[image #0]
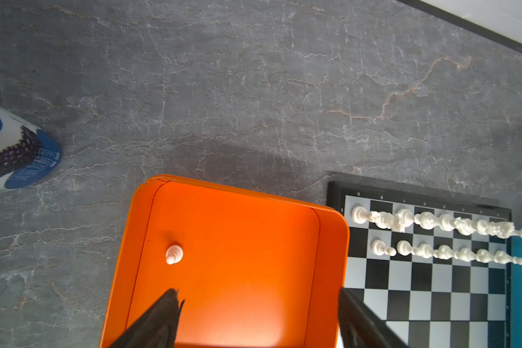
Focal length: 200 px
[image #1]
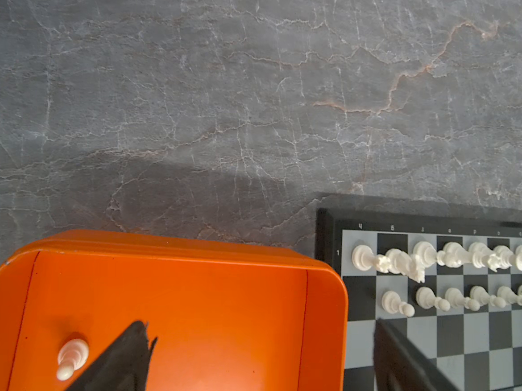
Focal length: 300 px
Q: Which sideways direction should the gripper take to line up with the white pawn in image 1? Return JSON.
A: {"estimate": "right"}
